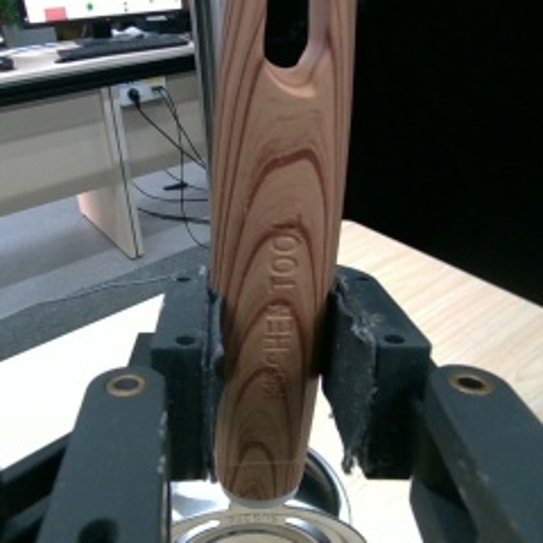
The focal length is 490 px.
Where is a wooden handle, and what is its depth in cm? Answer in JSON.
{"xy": [283, 109], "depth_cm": 8.0}
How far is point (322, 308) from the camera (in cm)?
9.5
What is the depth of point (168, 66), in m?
1.234
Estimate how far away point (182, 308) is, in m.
0.089
